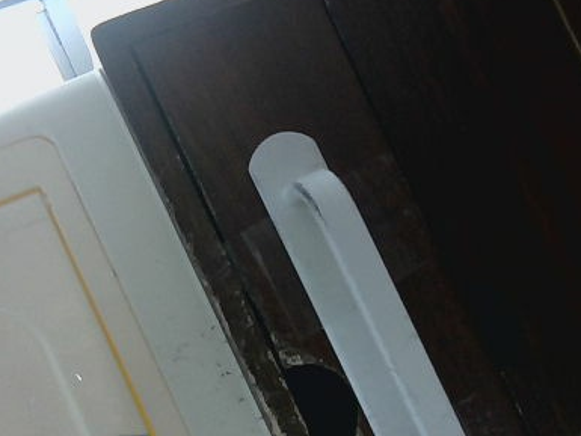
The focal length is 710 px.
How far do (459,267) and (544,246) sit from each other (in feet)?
0.130

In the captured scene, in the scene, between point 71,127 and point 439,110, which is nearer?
point 71,127

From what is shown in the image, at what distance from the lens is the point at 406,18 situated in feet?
0.990

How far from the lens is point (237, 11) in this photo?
0.943 ft

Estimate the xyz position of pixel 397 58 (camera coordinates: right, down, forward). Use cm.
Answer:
(4.5, -6.6, 29.8)

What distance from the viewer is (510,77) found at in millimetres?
306

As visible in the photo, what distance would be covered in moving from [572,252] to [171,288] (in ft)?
0.552

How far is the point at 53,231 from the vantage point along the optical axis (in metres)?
0.266

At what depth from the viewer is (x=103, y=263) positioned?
267mm

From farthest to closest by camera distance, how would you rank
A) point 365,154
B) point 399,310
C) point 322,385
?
point 365,154
point 322,385
point 399,310

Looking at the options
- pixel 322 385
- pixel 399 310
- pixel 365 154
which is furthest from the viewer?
pixel 365 154

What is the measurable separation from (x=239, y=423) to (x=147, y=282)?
0.209 feet

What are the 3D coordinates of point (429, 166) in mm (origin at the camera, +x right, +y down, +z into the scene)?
(57, -21, 292)

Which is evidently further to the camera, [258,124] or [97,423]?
[258,124]

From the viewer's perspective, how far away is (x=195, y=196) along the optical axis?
272mm

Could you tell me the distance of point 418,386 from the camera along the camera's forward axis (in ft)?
0.782

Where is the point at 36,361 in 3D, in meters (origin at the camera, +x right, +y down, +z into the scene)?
(-0.092, 0.052, 0.257)

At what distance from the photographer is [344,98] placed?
0.953 feet

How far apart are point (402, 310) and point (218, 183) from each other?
0.283 feet

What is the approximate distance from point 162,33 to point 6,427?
158mm

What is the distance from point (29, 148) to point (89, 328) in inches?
2.80

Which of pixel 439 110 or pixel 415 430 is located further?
pixel 439 110

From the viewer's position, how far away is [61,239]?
0.266m
